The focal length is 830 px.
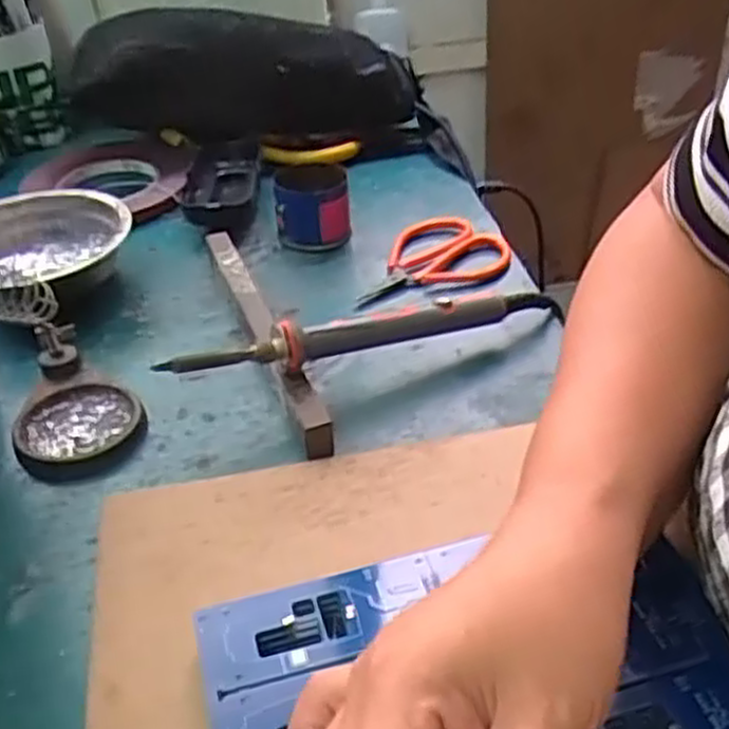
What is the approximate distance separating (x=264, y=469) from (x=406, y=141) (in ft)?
1.207

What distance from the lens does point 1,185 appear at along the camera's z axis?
0.685 m

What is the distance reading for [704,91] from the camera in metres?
0.848

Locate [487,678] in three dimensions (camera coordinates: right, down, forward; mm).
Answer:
(31, 81, 208)

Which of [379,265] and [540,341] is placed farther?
[379,265]

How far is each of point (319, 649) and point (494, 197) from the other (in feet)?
1.845

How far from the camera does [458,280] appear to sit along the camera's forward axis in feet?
1.784

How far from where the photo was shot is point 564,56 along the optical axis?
809 mm

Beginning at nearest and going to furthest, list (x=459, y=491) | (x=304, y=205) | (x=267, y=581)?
1. (x=267, y=581)
2. (x=459, y=491)
3. (x=304, y=205)

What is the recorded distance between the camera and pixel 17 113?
69.1cm

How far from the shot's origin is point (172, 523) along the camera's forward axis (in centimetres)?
38.5

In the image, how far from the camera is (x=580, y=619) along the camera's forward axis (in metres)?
0.221

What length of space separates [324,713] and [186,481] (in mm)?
178

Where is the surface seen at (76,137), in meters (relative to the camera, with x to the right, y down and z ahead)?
(-0.250, -0.194, 0.740)

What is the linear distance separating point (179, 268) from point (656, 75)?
53.7 centimetres

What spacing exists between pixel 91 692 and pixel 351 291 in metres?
0.304

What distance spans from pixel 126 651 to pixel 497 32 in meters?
0.647

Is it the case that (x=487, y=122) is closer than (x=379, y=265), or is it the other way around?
(x=379, y=265)

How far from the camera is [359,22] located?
0.742 meters

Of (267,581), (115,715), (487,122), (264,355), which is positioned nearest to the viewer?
(115,715)

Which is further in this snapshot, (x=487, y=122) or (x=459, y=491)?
(x=487, y=122)

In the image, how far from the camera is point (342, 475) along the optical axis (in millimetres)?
405

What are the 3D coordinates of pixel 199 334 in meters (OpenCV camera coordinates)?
(-0.101, -0.017, 0.510)
